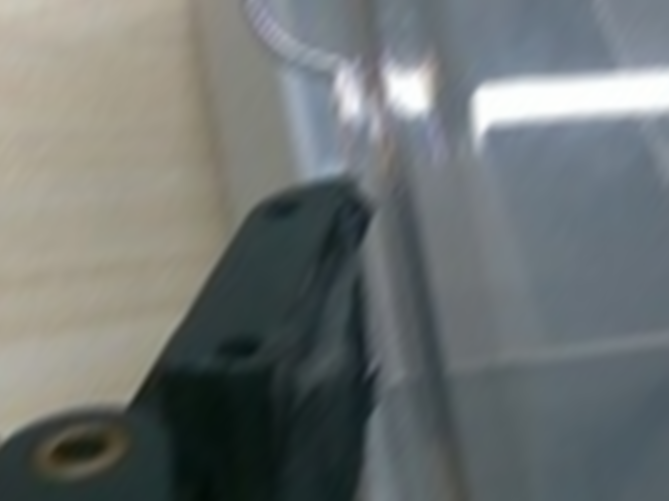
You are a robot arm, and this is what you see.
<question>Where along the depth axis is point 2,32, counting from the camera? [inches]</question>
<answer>8.8 inches</answer>
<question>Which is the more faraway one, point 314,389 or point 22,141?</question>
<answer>point 22,141</answer>
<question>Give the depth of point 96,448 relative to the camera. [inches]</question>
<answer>2.9 inches</answer>
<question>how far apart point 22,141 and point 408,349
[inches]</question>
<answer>5.3 inches</answer>
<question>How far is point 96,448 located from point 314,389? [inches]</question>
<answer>0.6 inches</answer>
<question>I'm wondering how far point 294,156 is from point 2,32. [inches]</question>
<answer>4.4 inches</answer>
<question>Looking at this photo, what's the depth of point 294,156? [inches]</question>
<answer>5.3 inches</answer>
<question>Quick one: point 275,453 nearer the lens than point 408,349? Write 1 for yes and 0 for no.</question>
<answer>1</answer>
